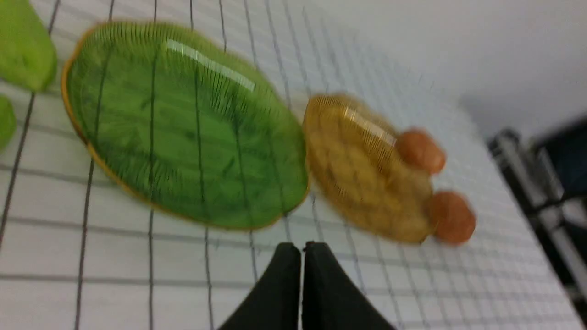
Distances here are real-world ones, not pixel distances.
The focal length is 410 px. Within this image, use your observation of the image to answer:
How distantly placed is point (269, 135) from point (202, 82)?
0.098 meters

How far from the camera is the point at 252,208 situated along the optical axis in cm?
42.6

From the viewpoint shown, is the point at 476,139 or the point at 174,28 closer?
the point at 174,28

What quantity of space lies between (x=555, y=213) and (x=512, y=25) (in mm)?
661

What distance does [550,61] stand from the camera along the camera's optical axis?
3.296ft

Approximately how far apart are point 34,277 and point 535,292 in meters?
0.865

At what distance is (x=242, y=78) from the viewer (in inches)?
19.24

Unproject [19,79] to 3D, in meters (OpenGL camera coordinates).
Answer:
(-0.213, 0.070, -0.321)

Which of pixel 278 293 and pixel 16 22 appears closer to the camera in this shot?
pixel 278 293

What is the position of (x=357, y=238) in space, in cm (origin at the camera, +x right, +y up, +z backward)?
(7.9, -8.6, -52.3)

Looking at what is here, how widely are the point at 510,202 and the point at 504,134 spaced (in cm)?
33.3

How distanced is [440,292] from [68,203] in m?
0.496

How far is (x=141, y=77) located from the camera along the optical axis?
0.412 metres

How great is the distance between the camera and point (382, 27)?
0.855 metres

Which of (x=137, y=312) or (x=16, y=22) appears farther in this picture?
(x=16, y=22)

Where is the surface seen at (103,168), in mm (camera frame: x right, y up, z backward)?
(-151, 1, -328)

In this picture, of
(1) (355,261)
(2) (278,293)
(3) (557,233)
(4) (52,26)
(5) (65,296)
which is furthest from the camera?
(3) (557,233)

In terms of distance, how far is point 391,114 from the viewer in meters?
0.809

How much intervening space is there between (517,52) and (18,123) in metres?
1.003

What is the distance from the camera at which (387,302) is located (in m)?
0.506

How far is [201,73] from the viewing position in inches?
18.08

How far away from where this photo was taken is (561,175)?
1285 mm

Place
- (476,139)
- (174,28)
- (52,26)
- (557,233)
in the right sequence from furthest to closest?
(557,233)
(476,139)
(174,28)
(52,26)
